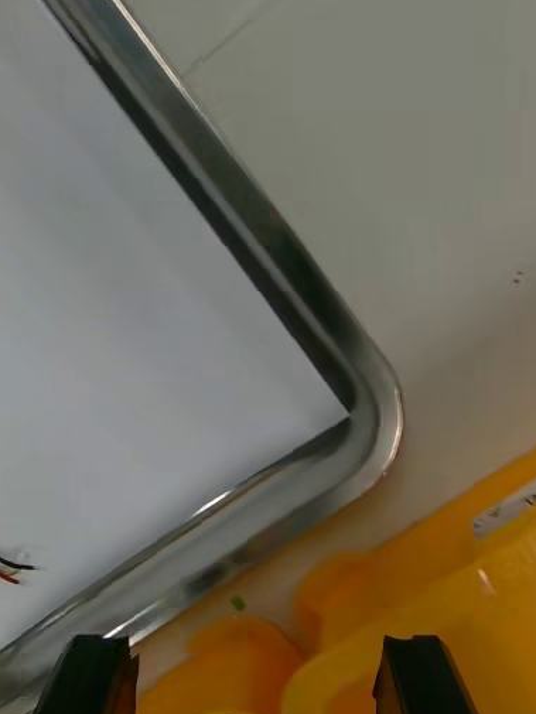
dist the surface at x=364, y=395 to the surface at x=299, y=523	0.057m
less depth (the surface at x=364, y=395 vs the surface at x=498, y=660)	The surface at x=364, y=395
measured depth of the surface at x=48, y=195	0.220m
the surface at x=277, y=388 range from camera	0.233m
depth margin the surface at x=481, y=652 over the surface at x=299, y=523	0.043m
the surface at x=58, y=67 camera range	0.211m
